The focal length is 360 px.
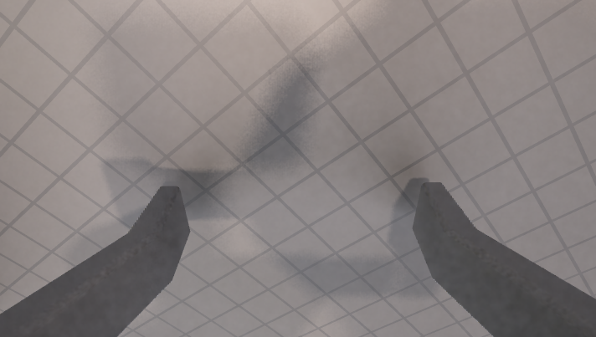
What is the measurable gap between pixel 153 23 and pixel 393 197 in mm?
81

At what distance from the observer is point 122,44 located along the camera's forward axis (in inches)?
3.34

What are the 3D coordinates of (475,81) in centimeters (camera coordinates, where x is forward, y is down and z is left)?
(8.9, -2.2, -4.4)

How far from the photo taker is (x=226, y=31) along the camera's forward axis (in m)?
0.08

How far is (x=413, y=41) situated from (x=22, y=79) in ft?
0.32

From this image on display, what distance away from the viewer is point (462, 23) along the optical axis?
8.2cm

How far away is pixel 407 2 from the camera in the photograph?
0.262ft

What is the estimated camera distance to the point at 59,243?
0.12 metres

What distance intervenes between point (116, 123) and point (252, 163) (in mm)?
38

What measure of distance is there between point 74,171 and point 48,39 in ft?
0.12

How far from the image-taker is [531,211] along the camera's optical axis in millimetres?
112

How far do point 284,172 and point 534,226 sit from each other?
82 millimetres

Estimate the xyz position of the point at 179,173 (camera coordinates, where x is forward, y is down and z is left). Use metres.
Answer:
(0.105, 0.001, 0.035)

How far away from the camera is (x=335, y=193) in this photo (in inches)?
4.28

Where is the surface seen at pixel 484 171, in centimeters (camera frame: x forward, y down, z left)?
(10.4, 0.1, -5.4)

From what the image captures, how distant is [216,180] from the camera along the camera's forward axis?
0.11m

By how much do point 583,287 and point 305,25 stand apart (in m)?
0.14

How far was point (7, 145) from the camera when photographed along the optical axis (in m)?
0.10
